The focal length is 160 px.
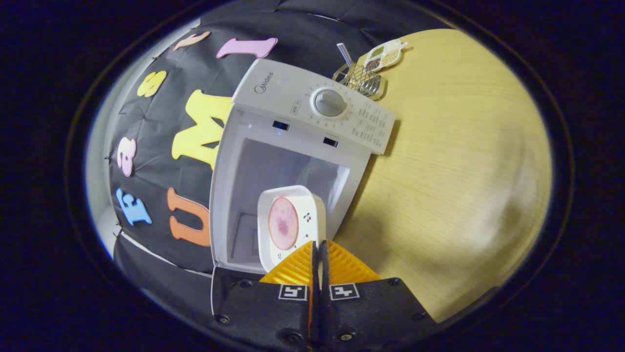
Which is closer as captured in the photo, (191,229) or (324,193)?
(324,193)

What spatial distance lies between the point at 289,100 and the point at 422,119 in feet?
0.674

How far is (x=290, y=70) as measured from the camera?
0.159m

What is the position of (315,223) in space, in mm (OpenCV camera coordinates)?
(1, 48, 148)

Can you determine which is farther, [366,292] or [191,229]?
[191,229]

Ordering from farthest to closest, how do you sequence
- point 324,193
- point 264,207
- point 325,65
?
1. point 325,65
2. point 324,193
3. point 264,207

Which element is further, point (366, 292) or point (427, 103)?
point (427, 103)

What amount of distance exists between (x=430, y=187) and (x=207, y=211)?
83.0 centimetres

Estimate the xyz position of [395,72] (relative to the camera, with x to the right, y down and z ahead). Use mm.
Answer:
(193, -291, 247)

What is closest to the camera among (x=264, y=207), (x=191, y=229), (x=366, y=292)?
(x=366, y=292)

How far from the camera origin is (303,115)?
186 millimetres

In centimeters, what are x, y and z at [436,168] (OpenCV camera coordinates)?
(16.0, -1.7, 15.9)

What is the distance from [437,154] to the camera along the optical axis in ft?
0.526

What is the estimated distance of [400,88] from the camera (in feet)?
0.773

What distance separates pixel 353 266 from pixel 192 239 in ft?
3.144

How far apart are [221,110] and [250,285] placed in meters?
0.718

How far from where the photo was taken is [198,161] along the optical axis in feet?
1.816

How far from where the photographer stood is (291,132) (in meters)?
0.219

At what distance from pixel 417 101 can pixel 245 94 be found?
27.3 cm

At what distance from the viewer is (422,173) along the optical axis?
18.0 cm

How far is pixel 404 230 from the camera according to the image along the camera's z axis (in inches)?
7.17

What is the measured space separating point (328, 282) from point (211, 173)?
0.695m

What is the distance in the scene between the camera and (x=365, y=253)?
232mm
